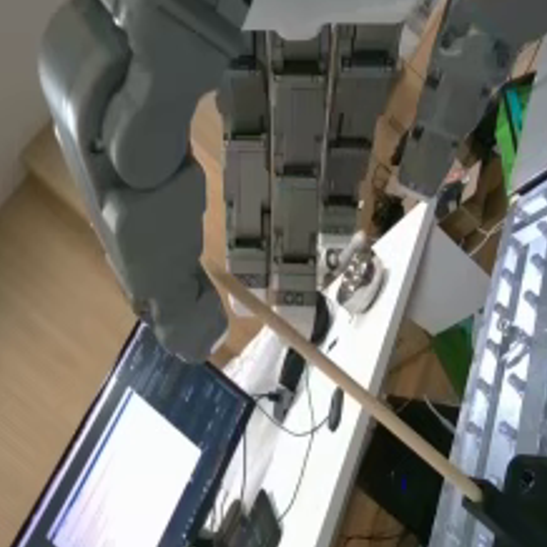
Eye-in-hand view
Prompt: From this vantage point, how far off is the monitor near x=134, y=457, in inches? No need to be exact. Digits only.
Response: 31

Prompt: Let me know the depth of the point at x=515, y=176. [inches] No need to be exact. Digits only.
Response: 12

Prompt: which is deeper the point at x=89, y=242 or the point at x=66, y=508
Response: point at x=89, y=242

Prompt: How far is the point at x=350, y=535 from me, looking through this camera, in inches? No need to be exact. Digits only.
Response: 62

